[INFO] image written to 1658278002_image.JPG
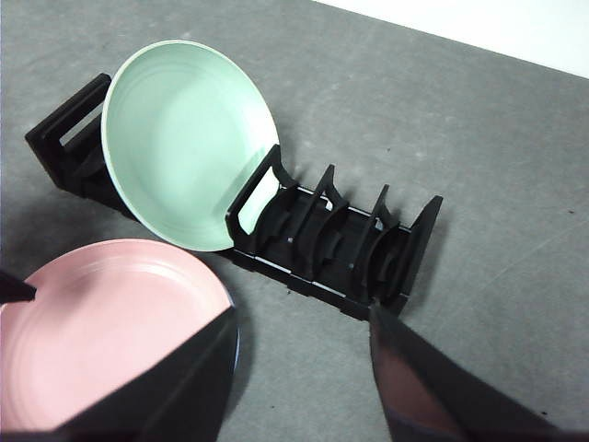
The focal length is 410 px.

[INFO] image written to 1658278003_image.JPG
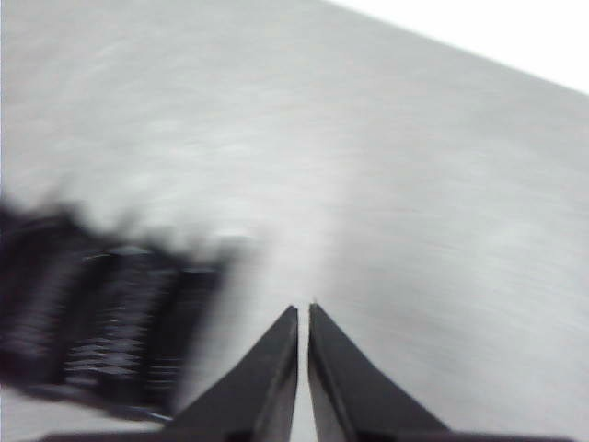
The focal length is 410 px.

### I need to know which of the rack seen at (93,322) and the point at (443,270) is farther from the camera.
The point at (443,270), by depth.

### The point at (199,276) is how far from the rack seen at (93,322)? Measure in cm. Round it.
Looks like 8 cm.

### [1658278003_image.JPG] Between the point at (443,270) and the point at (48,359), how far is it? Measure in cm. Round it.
They're about 33 cm apart.

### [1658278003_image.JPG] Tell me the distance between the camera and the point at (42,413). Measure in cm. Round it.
The depth is 27 cm.

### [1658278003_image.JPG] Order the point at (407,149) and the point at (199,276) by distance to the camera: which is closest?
The nearer one is the point at (199,276).

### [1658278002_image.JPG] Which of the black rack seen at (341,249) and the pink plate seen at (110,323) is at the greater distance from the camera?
The black rack is the more distant one.

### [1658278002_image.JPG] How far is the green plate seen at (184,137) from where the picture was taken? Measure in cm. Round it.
Close to 41 cm.

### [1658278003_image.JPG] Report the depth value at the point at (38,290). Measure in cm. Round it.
Depth: 28 cm.

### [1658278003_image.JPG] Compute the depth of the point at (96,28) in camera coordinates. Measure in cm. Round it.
44 cm, roughly.

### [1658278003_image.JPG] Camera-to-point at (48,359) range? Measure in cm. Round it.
It's 27 cm away.

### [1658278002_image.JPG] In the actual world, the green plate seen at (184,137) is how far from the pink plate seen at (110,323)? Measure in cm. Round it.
19 cm or so.

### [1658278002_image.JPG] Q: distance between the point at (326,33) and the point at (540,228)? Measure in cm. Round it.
The distance is about 44 cm.

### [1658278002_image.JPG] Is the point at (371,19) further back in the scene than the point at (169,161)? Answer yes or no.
yes

